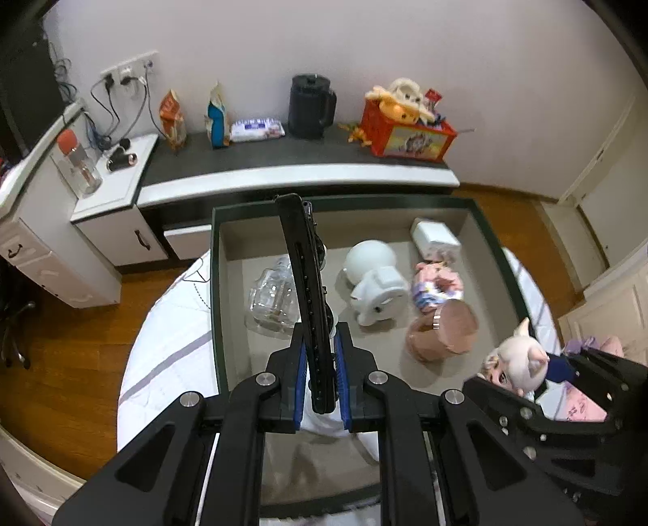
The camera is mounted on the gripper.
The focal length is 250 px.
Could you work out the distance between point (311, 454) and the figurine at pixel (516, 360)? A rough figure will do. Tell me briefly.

Somewhere around 162 millimeters.

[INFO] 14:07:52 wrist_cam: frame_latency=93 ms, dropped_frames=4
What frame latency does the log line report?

The log reports a frame latency of 93 ms.

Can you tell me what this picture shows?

A black robotic gripper hovers over a grey tray holding a few small items, in a room with a wooden floor and a dark-topped counter along the wall.

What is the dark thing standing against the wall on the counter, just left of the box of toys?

It's a black jug-like container with a handle, resembling a kettle.

